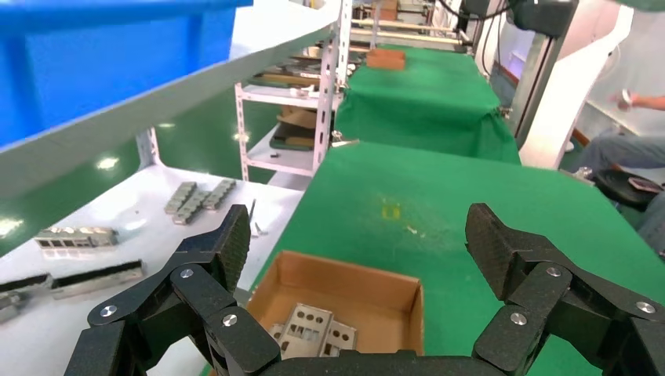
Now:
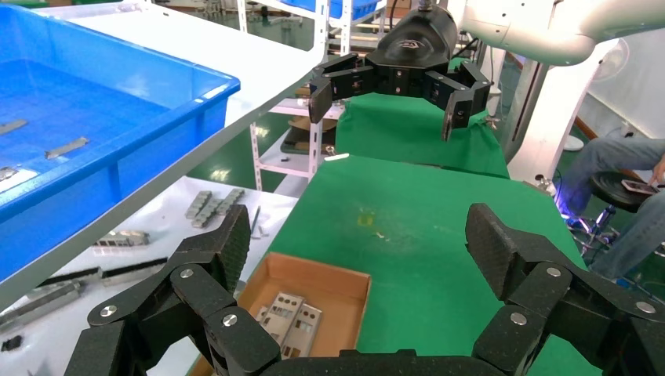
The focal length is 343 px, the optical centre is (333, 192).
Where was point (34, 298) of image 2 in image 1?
out of view
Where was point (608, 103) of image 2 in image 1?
[597, 105]
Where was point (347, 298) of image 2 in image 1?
[388, 310]
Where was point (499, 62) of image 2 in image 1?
[489, 66]
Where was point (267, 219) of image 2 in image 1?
[265, 215]
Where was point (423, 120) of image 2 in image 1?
[431, 110]
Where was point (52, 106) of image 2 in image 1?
out of view
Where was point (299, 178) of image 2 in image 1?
[292, 175]
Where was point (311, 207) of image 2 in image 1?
[323, 198]
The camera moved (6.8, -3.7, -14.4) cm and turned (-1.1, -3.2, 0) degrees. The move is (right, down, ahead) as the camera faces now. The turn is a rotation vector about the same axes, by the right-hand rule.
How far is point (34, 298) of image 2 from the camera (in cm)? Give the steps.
In image 1: out of view, so can't triangulate
Estimated depth ~ 63.8 cm
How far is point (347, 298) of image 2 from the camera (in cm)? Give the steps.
In image 1: (388, 310)
Lens distortion: small
With the camera's turn undone = (388, 310) rotated by (1.1, 3.2, 0) degrees = (407, 304)
Disparity in x = 407 - 347 = 60 px
Pixels from centre = 407 - 333 = 74 px
Depth = (focal length * move right - pixels from centre * move ahead) / disparity = (343 * 6.8 - 74 * (-14.4)) / 60 = (2332.4 - (-1065.6)) / 60 = 3398 / 60 = 56.6 cm
